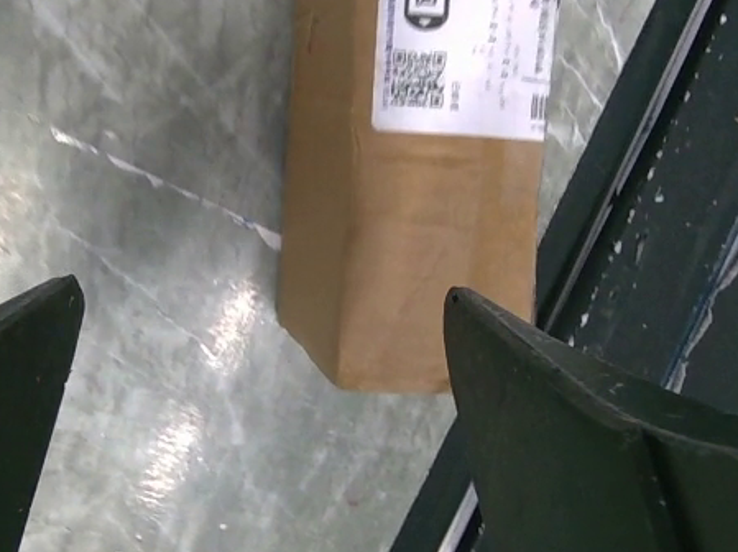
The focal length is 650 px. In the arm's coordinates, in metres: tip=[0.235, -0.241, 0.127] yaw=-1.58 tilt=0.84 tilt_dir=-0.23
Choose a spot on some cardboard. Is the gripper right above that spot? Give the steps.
Cardboard: pixel (395, 217)
Going straight down, the gripper lands at: (206, 245)
Error right in the image ≈ 0.049 m
Error up in the image ≈ 0.015 m
Image right, in the arm's axes = (cos(yaw), sin(yaw)) = (cos(-1.58), sin(-1.58)) = (-0.009, -1.000)
Image up, in the arm's axes = (-sin(yaw), cos(yaw)) = (1.000, -0.009)
Move = error right × image right + error up × image up = 0.049 × (-0.009, -1.000) + 0.015 × (1.000, -0.009) = (0.015, -0.049) m
New position = tip + move = (0.235, -0.241) + (0.015, -0.049) = (0.250, -0.290) m
Length of the move = √(0.015² + (-0.049)²) = 0.051 m
Lined up (within 0.02 m)? 0.051 ≥ 0.02, so no
